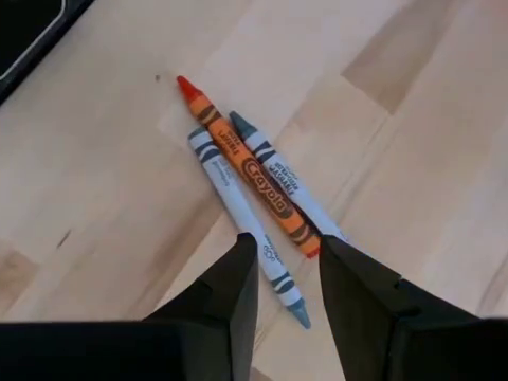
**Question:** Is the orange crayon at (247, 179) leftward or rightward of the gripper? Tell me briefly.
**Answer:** Left, judging by the image.

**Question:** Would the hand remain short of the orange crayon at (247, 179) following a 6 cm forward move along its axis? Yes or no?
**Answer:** no

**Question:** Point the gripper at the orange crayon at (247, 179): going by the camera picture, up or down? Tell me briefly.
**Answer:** Looks like up.

